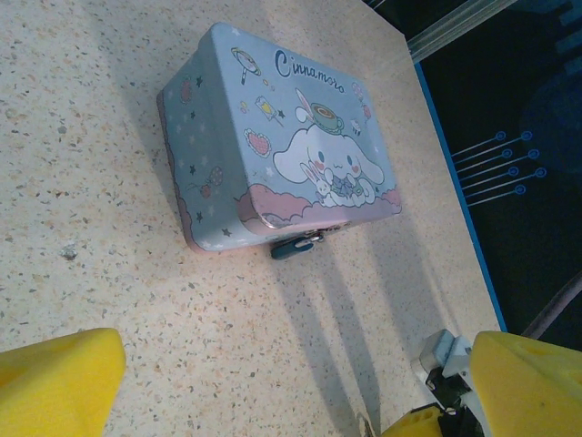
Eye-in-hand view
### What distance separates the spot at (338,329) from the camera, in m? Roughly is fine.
It's roughly 0.32 m from the lens.

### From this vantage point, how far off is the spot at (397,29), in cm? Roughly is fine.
Estimated at 72 cm.

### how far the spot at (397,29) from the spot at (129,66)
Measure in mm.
That's roughly 644 mm.

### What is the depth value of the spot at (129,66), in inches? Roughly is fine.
Roughly 10 in.

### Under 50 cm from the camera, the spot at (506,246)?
no

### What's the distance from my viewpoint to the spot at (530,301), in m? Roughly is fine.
Somewhere near 0.64 m.

